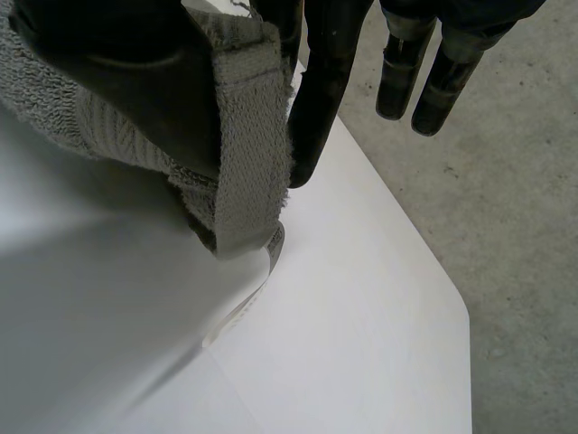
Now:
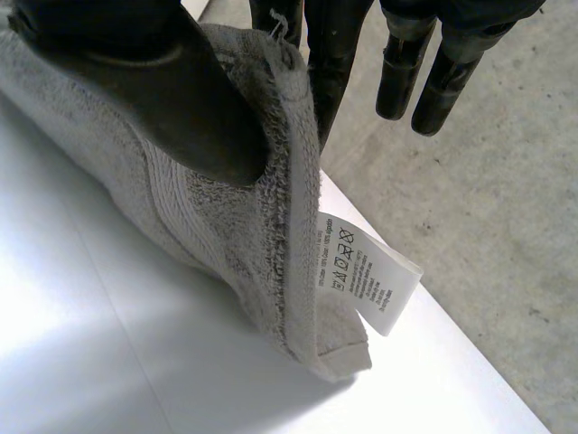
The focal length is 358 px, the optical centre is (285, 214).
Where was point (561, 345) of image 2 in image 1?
[463, 197]
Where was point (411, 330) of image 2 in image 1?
[340, 175]
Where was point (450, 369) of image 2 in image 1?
[369, 209]
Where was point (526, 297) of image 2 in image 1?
[445, 156]
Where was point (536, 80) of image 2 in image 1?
out of view
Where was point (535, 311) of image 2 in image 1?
[449, 168]
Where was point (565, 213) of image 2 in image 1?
[493, 78]
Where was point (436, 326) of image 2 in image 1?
[364, 177]
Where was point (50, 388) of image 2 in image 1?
out of view
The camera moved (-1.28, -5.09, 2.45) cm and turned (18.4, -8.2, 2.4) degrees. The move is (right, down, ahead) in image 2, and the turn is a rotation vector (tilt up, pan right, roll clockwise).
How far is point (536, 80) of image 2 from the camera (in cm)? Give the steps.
Same point in image 1: out of view, so can't triangulate
Depth by eye ≈ 54.4 cm
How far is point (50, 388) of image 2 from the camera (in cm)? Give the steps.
Same point in image 1: out of view, so can't triangulate
Depth by eye ≈ 16.2 cm
